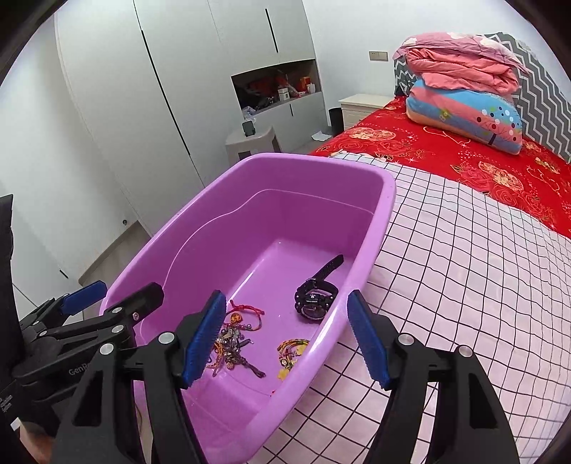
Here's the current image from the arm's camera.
At what distance from the camera does the point at 237,145 appear? Round it.
Answer: Approx. 1.20 m.
At what distance from the camera does the point at 464,247 appear? Round it.
Answer: Approx. 0.34 m.
At what distance from the camera does the point at 145,375 appear? Round it.
Answer: Approx. 0.06 m.
At what distance from the camera does the point at 136,169 appear? Round it.
Answer: Approx. 1.06 m.
At what distance from the camera does the point at 314,317 appear? Round it.
Answer: Approx. 0.32 m.
